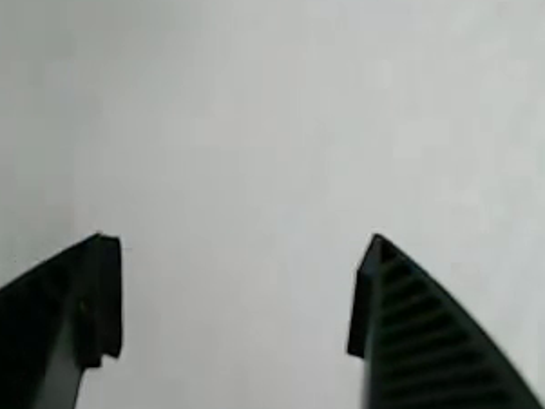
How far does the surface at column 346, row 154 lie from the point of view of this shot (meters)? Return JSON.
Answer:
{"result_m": 0.202}
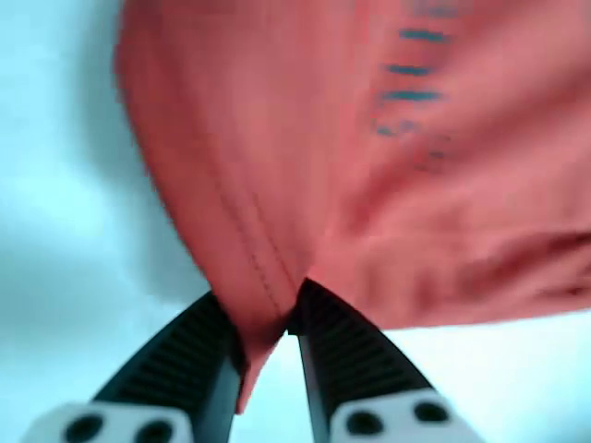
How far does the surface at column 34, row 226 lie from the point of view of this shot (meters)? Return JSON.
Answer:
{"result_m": 0.140}
